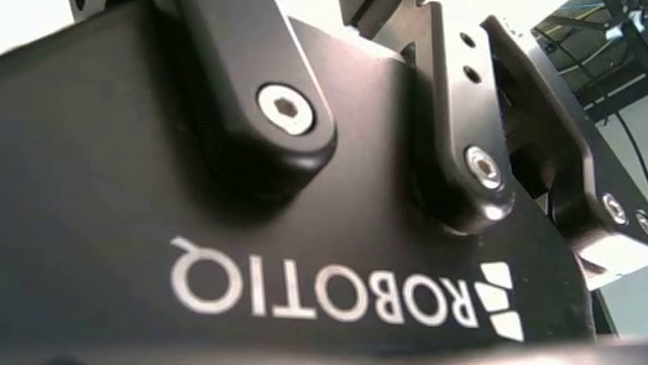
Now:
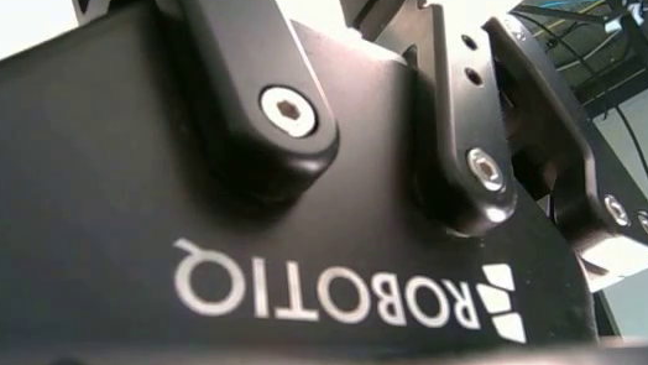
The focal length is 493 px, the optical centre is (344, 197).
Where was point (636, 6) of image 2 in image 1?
[637, 14]
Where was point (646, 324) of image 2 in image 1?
[645, 331]
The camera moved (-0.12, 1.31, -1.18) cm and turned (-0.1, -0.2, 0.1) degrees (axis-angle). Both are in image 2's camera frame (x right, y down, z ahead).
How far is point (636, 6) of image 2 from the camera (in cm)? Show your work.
Match in image 1: (637, 14)
Lens distortion: small
With the camera's turn undone = (637, 14) rotated by (0.1, 0.2, -0.1) degrees = (639, 12)
Parallax in y = 12 - 6 = 6 px, too small to triangulate
Estimated depth ≈ 84.6 cm
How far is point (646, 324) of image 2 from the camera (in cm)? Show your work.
Match in image 1: (645, 331)
Lens distortion: small
With the camera's turn undone = (645, 331) rotated by (0.1, 0.2, -0.1) degrees = (647, 330)
Parallax in y = 330 - 324 = 6 px, too small to triangulate
Estimated depth ≈ 145.3 cm
